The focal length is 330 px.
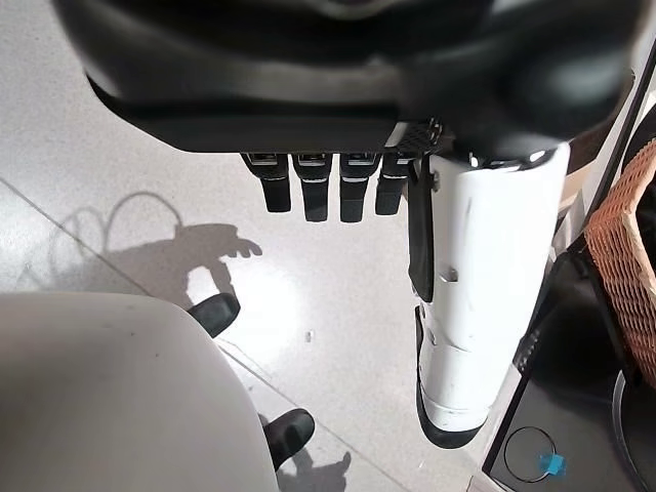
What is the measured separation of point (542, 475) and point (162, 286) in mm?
797

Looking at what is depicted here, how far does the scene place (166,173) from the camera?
0.576 metres

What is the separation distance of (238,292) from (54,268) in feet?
0.908

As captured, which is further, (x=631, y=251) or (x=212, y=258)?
(x=212, y=258)

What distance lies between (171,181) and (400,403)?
1.960 ft

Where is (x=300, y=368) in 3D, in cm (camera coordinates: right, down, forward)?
(-6.5, 23.2, 60.8)

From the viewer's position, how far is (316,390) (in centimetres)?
61.1

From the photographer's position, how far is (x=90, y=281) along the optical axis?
526 mm

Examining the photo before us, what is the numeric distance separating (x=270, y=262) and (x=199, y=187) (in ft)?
0.603

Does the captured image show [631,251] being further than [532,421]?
No

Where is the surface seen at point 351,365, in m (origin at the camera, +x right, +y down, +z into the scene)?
(0.028, 0.238, 0.639)

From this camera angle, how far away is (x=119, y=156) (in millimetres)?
557

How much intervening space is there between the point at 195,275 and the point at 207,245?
0.180 feet

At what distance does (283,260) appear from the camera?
0.623 metres

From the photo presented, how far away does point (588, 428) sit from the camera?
0.641 m

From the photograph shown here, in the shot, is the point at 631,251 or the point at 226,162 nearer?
the point at 631,251

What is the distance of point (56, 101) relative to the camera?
537 mm

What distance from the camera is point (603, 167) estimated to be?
97.0cm

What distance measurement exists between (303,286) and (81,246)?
365 millimetres

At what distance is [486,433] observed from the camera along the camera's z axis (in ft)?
2.353

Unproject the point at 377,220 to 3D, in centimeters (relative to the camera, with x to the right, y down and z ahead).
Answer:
(8.7, -4.4, 70.1)
